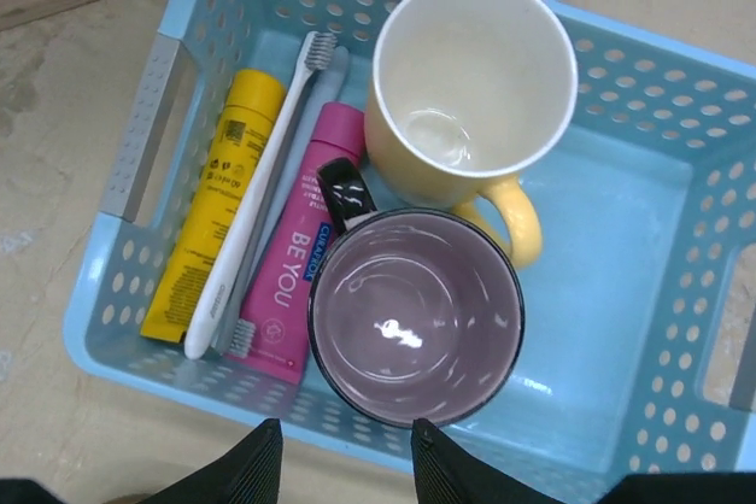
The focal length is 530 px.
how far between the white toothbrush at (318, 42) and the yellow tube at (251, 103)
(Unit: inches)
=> I'd say 1.8 inches.
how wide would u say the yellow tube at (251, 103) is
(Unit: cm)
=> 2.2 centimeters or so.
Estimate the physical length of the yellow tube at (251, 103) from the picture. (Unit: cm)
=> My estimate is 14.8 centimeters.
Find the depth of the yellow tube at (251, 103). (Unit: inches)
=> It's 10.7 inches away.
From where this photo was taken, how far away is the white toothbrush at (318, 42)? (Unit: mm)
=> I'd estimate 270 millimeters.
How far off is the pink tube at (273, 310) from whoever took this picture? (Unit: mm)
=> That's 283 millimeters.
